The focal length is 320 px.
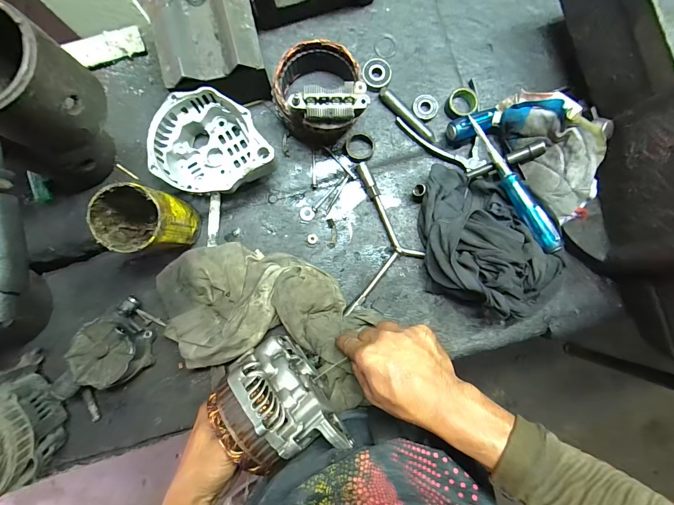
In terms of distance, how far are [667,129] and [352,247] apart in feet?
1.155

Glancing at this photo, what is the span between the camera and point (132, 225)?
40.8 centimetres

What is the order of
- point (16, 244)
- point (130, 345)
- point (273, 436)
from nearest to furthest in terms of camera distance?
point (16, 244)
point (273, 436)
point (130, 345)

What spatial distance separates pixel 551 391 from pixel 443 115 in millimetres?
1282

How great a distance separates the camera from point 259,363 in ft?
1.177

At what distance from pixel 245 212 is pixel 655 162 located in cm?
47.7

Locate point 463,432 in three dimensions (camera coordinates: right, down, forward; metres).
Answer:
(0.109, 0.156, 0.280)

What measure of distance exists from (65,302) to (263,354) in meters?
0.304

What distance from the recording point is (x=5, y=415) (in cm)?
36.4

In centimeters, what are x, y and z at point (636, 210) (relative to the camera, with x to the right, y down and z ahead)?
(33.8, -4.7, 36.3)

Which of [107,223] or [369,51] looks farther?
[369,51]

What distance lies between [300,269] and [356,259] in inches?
3.31

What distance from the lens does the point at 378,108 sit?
0.461 m

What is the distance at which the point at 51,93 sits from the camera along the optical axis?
24.3 cm

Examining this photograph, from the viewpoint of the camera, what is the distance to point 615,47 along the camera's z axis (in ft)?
1.180

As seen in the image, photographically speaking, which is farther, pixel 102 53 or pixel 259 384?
pixel 102 53

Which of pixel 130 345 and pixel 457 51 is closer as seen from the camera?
pixel 130 345

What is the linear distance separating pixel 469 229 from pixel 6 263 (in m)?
0.422

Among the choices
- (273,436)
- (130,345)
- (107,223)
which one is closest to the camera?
(273,436)

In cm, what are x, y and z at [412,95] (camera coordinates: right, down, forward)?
(10.8, -22.6, 46.3)

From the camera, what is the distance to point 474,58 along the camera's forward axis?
473 mm

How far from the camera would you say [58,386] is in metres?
0.402

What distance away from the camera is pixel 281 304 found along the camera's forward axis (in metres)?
0.401
